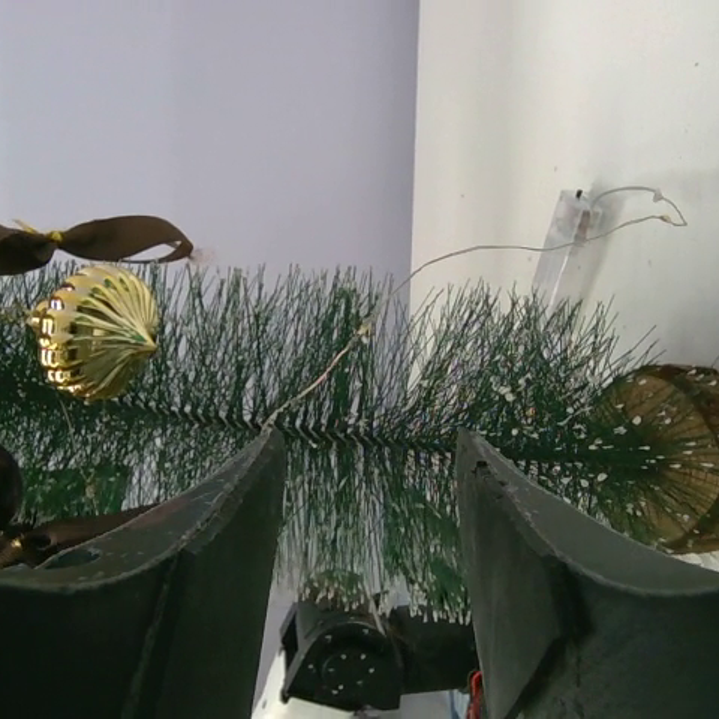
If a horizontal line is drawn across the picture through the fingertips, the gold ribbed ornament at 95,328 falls above it.
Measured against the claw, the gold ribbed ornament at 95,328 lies left.
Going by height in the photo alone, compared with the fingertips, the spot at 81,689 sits lower.
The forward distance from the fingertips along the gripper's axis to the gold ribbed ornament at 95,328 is 31 mm.
